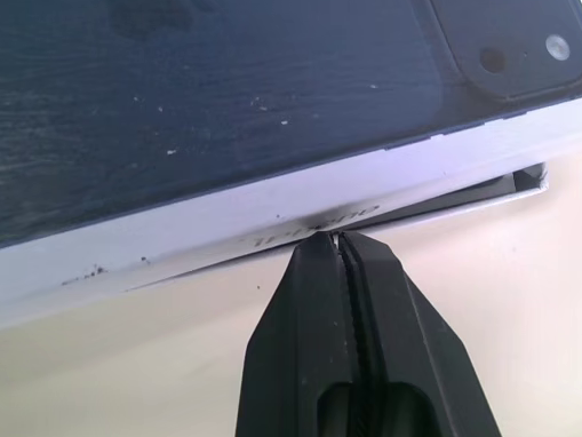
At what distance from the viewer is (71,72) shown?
81 millimetres

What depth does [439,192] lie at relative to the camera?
10.4 cm

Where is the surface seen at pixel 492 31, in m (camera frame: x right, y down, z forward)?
(0.048, -0.045, 0.106)

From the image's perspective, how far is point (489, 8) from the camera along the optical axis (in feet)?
0.354

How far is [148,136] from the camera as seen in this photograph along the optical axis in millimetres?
83

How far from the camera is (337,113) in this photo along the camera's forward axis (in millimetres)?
93

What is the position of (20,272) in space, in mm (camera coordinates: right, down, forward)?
(-45, 9, 74)

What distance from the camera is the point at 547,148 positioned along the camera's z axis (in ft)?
0.348

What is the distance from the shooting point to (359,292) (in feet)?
0.241

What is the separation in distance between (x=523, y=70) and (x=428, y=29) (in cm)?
2.6

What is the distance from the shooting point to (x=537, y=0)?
0.363ft

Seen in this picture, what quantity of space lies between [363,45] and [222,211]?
48 mm

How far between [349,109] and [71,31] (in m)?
0.055

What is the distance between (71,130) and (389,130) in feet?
0.202
